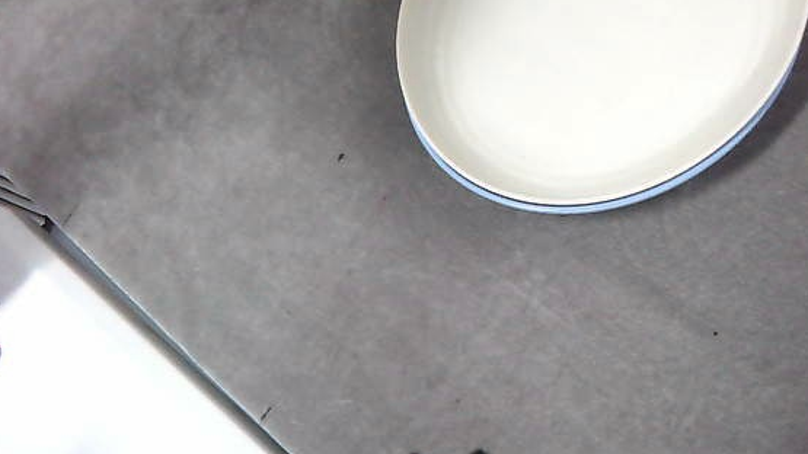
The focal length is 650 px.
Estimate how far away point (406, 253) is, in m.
0.366
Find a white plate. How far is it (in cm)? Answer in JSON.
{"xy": [607, 70], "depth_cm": 34.2}
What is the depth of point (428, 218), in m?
0.367
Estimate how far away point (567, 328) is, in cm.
32.6
